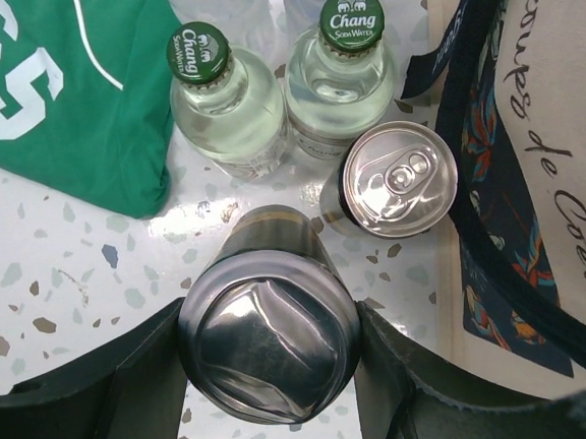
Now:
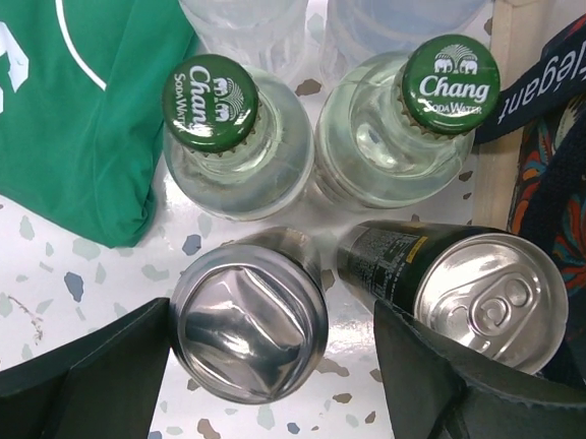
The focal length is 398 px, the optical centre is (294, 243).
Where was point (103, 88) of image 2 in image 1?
[120, 89]
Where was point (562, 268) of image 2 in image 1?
[477, 159]
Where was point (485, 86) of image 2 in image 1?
[373, 17]
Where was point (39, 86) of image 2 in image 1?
[71, 93]
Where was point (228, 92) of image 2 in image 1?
[208, 43]
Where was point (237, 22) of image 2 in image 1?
[215, 15]
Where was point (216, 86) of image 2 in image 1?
[200, 40]
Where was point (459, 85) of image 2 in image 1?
[355, 18]
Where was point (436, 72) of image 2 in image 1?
[340, 12]
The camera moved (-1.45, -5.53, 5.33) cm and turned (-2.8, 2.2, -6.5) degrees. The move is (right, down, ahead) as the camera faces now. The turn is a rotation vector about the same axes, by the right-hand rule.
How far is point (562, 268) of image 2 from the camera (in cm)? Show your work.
Same point in image 1: (477, 159)
Lens distortion: small
Without the rotation = (477, 159) rotated by (2.8, -2.2, 6.5) degrees = (470, 160)
Shift in y = 160 − 268 = -108 px
Pixels from centre = 160 − 243 = -83 px
Depth = (focal length × move down − pixels from centre × move ahead) / shift = (398 × (-5.53) − (-83) × 5.33) / (-108) = (-2200.94 − (-442.39)) / (-108) = -1758.55 / (-108) = 16.3 cm
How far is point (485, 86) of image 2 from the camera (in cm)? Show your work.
Same point in image 1: (373, 17)
Lens distortion: small
Without the rotation = (373, 17) rotated by (2.8, -2.2, 6.5) degrees = (386, 2)
Shift in x = 386 − 485 = -99 px
Pixels from centre = 386 − 294 = 92 px
Depth = (focal length × move right − pixels from centre × move ahead) / shift = (398 × (-1.45) − 92 × 5.33) / (-99) = (-577.1 − 490.36) / (-99) = -1067.46 / (-99) = 10.8 cm
